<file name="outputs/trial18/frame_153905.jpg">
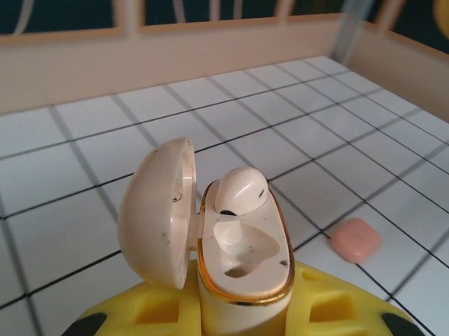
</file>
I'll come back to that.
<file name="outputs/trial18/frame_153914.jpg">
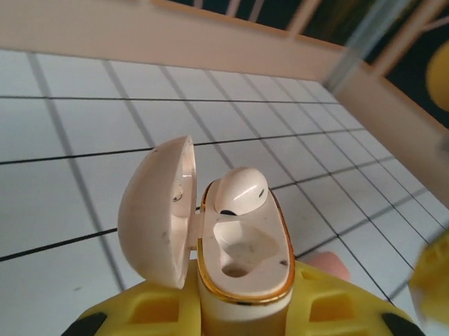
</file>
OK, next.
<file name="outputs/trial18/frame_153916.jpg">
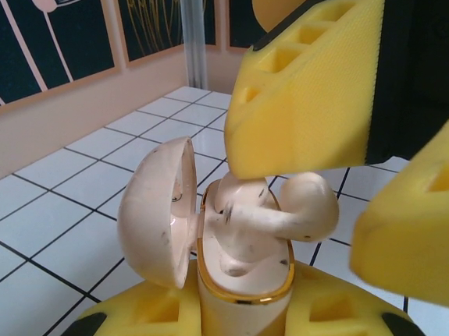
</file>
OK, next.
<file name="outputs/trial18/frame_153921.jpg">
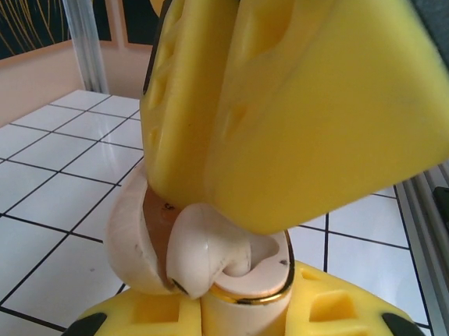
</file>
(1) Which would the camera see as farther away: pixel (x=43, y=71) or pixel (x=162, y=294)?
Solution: pixel (x=43, y=71)
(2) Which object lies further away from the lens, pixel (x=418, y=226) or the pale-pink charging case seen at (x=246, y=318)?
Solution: pixel (x=418, y=226)
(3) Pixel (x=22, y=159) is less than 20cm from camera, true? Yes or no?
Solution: no
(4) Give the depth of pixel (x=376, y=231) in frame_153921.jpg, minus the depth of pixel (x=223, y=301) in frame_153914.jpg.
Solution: 32.5cm
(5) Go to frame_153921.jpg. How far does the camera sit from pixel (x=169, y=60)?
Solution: 7.8cm
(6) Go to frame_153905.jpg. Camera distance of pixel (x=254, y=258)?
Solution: 7.5cm
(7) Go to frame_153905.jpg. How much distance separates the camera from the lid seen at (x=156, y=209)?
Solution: 6.3cm
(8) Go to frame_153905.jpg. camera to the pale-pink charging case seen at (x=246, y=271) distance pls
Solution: 7.1cm
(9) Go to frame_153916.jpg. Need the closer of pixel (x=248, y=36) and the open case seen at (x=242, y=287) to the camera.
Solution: the open case seen at (x=242, y=287)
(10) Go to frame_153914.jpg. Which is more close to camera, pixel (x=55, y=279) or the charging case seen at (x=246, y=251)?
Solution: the charging case seen at (x=246, y=251)
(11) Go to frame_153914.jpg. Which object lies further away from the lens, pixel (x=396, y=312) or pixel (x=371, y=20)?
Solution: pixel (x=371, y=20)
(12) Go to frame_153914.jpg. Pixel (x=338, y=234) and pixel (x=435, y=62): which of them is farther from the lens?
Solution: pixel (x=435, y=62)
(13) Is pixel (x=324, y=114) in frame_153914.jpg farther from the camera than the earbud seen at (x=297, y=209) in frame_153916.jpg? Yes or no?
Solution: yes
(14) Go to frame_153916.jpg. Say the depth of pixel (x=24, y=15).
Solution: 48.5cm
